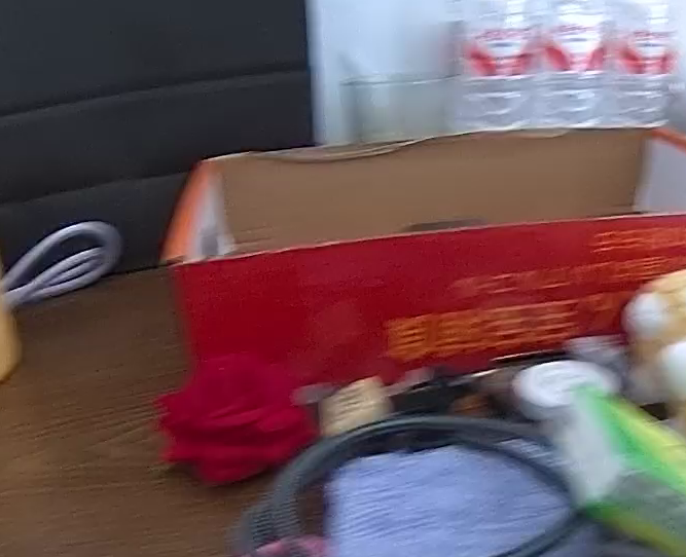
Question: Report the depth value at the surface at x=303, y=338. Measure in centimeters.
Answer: roughly 33.1 centimeters

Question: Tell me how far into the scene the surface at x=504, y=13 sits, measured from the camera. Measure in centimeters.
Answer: roughly 57.7 centimeters

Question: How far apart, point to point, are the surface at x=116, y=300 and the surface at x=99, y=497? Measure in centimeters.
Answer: roughly 22.1 centimeters

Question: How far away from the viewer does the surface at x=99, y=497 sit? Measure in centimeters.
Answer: roughly 28.9 centimeters

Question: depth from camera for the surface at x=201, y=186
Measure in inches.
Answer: roughly 18.1 inches

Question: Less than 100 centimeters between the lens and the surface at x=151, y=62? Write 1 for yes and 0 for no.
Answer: 1

